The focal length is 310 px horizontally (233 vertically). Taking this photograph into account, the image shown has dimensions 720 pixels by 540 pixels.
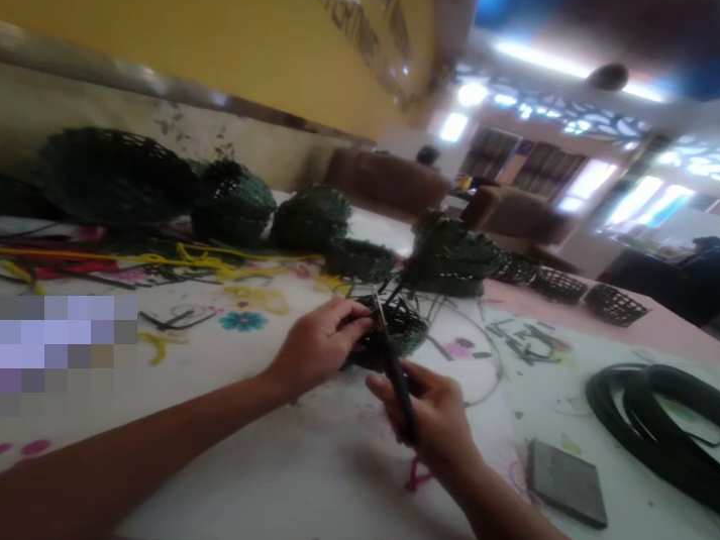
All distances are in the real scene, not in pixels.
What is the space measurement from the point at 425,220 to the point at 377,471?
529 millimetres

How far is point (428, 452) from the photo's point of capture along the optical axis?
0.761 ft

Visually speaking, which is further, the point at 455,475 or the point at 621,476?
the point at 621,476

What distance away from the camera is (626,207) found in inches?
215.57

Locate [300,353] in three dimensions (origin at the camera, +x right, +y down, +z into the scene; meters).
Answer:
(-0.048, 0.096, 0.276)

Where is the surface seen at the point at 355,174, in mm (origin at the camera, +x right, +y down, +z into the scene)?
(-8, -707, 1805)

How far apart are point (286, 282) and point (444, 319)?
325 millimetres

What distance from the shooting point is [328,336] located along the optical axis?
292 millimetres

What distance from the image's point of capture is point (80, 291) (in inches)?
18.88

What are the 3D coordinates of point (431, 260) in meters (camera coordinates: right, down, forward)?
(0.151, -0.026, 0.637)

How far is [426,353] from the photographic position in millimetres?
493

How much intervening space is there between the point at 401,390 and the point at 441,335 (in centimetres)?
31.3

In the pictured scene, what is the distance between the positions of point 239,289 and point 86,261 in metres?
0.229

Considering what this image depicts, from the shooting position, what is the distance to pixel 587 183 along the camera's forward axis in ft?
17.792

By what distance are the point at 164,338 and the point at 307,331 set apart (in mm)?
233

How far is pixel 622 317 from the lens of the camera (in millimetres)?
778

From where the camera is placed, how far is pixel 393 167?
170.4 centimetres

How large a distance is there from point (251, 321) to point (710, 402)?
31.82 inches

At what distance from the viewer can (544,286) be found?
90.7cm
